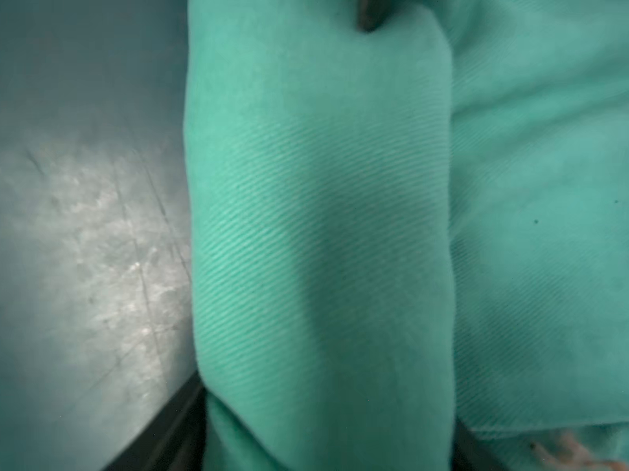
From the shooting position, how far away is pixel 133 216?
0.303 ft

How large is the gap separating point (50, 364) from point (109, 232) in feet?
0.15

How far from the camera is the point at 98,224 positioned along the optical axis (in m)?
0.09

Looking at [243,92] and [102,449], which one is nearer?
[243,92]

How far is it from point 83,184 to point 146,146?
0.03 meters

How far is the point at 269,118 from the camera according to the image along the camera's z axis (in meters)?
0.07

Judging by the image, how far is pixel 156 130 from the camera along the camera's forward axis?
94 millimetres

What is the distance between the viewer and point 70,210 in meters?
0.09

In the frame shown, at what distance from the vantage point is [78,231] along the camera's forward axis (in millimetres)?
88

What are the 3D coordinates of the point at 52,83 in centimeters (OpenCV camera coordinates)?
(-9.3, -5.0, 8.5)

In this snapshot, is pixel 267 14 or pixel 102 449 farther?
pixel 102 449

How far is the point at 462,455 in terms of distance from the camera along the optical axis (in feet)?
0.22

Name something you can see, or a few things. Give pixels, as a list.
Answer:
- short roll (321, 244)

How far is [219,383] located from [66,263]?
0.238 feet

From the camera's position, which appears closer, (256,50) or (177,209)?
(256,50)

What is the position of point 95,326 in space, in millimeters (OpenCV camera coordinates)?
(-79, 31, 89)

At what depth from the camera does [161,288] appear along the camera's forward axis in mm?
95

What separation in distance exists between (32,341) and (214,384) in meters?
0.07
